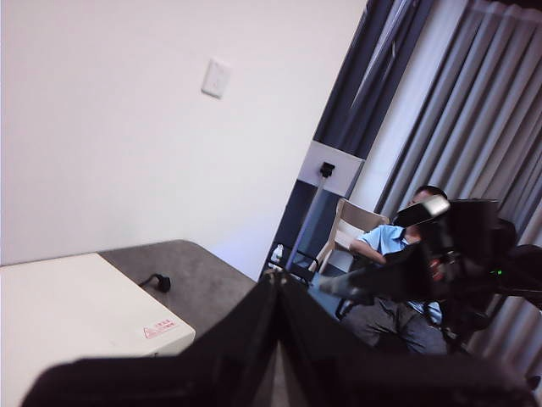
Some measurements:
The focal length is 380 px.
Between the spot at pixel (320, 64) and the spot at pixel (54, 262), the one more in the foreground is the spot at pixel (54, 262).
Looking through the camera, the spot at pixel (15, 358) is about 13 inches away.
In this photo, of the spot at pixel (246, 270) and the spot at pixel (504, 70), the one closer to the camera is the spot at pixel (246, 270).
